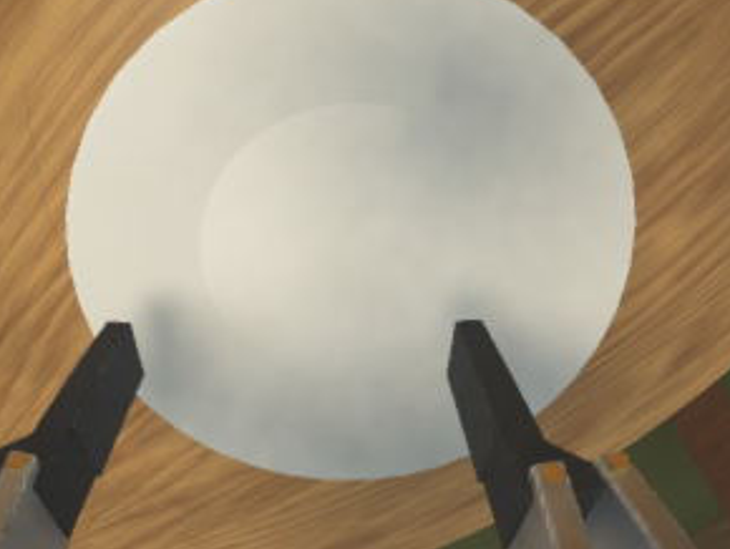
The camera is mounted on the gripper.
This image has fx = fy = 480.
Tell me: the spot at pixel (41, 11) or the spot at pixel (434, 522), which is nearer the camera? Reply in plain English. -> Of the spot at pixel (41, 11) and the spot at pixel (434, 522), the shallower in depth is the spot at pixel (41, 11).
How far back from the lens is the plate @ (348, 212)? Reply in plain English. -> In camera coordinates, the plate @ (348, 212) has a depth of 14.5 cm.
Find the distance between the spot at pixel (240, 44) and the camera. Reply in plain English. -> The spot at pixel (240, 44) is at a depth of 10.8 cm.
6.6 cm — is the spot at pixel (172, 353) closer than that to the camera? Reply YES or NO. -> NO
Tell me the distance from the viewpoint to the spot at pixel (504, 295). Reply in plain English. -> The spot at pixel (504, 295) sits 16.1 cm from the camera.
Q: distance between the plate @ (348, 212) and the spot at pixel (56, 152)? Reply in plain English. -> Taking depth into account, the plate @ (348, 212) and the spot at pixel (56, 152) are 9.8 cm apart.
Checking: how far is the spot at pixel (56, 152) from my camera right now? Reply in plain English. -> The spot at pixel (56, 152) sits 13.1 cm from the camera.
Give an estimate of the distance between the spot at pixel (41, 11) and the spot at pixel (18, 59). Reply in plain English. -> The distance from the spot at pixel (41, 11) to the spot at pixel (18, 59) is 1.8 cm.
